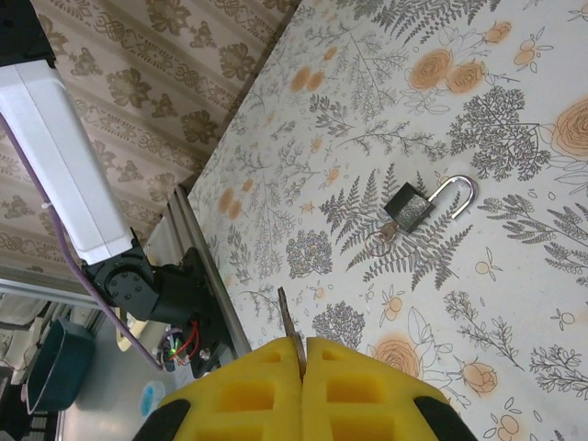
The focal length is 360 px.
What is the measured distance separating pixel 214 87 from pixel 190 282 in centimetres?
39.1

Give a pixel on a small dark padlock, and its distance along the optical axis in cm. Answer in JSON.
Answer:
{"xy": [409, 208], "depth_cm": 27.2}

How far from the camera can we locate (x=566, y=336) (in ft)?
0.604

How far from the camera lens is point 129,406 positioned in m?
0.537

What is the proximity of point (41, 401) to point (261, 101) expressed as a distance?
0.688m

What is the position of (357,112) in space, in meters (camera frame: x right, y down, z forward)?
(0.064, -0.112, 0.374)

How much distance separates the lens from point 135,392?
53.4cm

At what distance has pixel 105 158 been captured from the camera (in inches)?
25.51

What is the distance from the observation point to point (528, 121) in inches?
9.30

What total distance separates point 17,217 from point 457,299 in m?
0.724

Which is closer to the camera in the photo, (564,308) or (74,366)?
(564,308)

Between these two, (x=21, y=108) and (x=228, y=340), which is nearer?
(x=21, y=108)

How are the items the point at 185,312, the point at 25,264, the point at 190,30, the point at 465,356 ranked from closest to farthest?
the point at 465,356 → the point at 185,312 → the point at 190,30 → the point at 25,264

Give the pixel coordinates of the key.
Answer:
(288, 323)

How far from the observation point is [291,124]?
0.468m

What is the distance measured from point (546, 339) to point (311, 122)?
32.5cm

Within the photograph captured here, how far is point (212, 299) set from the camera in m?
0.454

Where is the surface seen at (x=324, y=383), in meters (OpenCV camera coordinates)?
(0.005, 0.031, 0.069)

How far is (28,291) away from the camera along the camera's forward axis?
0.675 meters
